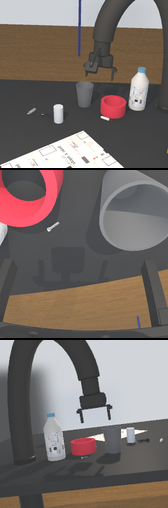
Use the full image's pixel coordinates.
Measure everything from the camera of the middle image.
What distance separates the bolt at (52, 226) from the camera? 23.3 centimeters
Estimate depth: the cup at (136, 210). 17.4 centimeters
Say the depth of the spot at (112, 189). 10.9 centimeters
the camera and the spot at (20, 253) less than 21 centimeters apart? nope
Does the spot at (66, 282) sit beyond the 21 centimeters mark from the camera? yep
What's the z-distance of the spot at (87, 213) from the camera? 22.1 centimeters
